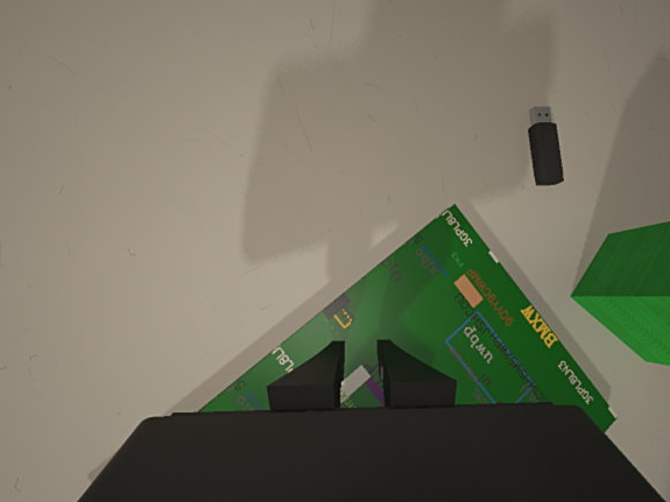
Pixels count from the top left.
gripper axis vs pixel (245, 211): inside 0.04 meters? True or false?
False.
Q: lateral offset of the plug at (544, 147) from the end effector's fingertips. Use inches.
4.5 inches to the right.
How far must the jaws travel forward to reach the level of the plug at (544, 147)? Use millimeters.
Roughly 71 millimeters.
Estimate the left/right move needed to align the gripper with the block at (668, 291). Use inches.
5.7 inches to the right.
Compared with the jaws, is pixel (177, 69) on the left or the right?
Left.
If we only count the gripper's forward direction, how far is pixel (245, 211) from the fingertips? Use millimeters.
Roughly 33 millimeters.
